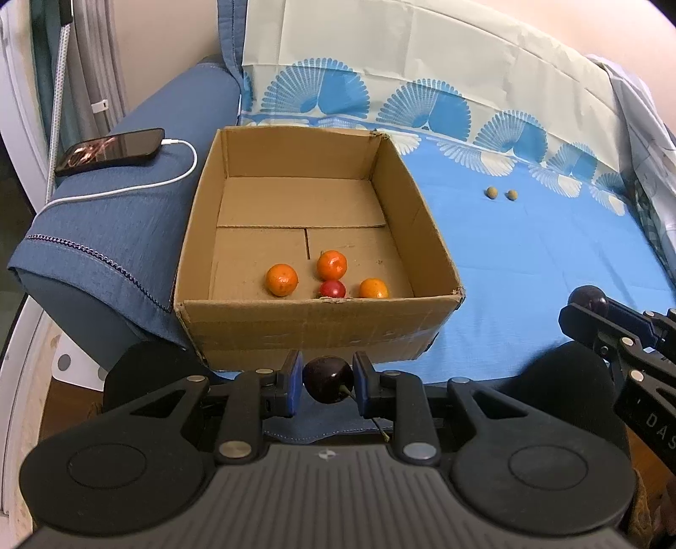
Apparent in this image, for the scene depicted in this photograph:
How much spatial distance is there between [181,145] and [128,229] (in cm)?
16.9

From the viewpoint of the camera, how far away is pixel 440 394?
0.095 metres

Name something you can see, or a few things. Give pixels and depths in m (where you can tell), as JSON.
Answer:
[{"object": "white charging cable", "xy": [126, 190]}, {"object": "open cardboard box", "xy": [314, 315], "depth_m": 0.284}, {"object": "phone", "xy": [110, 151], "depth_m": 0.314}, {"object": "dark cherry", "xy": [327, 379], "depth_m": 0.127}]

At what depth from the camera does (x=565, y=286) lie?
1.647 ft

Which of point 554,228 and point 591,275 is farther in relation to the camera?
point 554,228

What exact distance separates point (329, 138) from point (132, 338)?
42.2cm

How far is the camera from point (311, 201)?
0.514 metres

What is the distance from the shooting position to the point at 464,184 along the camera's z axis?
657 millimetres

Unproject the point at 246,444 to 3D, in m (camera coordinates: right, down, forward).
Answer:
(-0.018, 0.036, 0.061)

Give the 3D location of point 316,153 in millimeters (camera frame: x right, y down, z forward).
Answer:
(-23, -223, 512)

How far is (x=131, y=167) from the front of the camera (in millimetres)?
322

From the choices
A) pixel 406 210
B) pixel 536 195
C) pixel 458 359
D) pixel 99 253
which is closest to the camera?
pixel 99 253

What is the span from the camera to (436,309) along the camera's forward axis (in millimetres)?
307

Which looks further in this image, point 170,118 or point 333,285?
point 170,118

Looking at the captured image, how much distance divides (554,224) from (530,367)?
1.458 ft

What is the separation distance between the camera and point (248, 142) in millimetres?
476

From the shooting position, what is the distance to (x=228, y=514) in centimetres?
4.0

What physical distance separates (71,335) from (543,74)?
4.026ft
